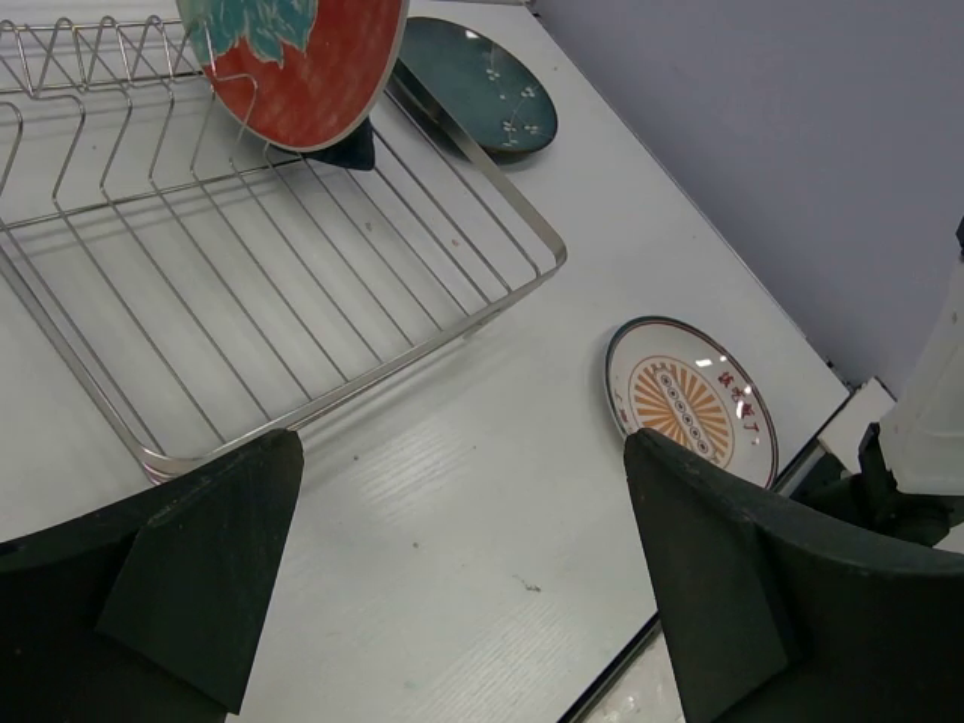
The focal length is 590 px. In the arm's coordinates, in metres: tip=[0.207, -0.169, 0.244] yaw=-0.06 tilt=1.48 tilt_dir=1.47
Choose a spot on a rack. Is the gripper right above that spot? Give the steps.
Rack: pixel (226, 285)
Spot straight below the gripper: (298, 611)
Error right in the picture ≈ -0.085 m
Error up in the picture ≈ 0.207 m
Picture right, in the arm's axes = (cos(yaw), sin(yaw)) = (cos(-0.06), sin(-0.06)) = (0.998, -0.060)
Picture up, in the arm's axes = (-sin(yaw), cos(yaw)) = (0.060, 0.998)
Move = error right · picture right + error up · picture up = -0.085 · (0.998, -0.060) + 0.207 · (0.060, 0.998) = (-0.072, 0.212) m
New position = tip + move = (0.207, -0.169) + (-0.072, 0.212) = (0.135, 0.043) m
Distance to move = √((-0.072)² + 0.212²) = 0.224 m
Lined up (within 0.02 m)? 0.224 ≥ 0.02, so no
